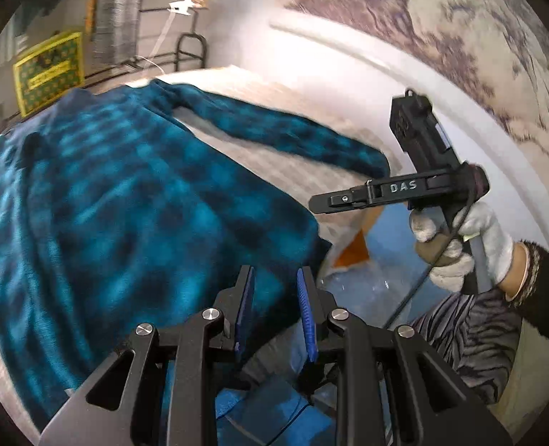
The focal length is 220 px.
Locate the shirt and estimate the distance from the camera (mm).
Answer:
(123,190), 204 mm

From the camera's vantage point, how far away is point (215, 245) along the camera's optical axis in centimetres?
19.0

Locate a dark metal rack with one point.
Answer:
(189, 50)

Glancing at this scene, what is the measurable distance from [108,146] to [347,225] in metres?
0.361

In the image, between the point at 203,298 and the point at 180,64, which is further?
the point at 180,64

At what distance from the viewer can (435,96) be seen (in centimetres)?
62.2

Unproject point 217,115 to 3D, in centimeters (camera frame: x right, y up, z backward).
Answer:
(-9.8, 18.4, -33.8)

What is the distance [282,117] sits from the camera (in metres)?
0.395

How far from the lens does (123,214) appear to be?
18.7cm

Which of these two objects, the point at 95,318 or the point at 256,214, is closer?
the point at 95,318

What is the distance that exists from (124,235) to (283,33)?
1.316 m

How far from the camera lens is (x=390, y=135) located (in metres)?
0.882

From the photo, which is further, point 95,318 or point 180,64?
point 180,64

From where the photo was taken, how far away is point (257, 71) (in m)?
1.188

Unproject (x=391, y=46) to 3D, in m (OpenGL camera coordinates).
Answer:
(0.507, 0.752, -0.613)

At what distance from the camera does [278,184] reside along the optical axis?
301 mm

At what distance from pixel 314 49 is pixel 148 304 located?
1241 mm

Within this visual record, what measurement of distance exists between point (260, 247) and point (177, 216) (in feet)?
0.281

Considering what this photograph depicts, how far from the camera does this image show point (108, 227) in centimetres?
17.4
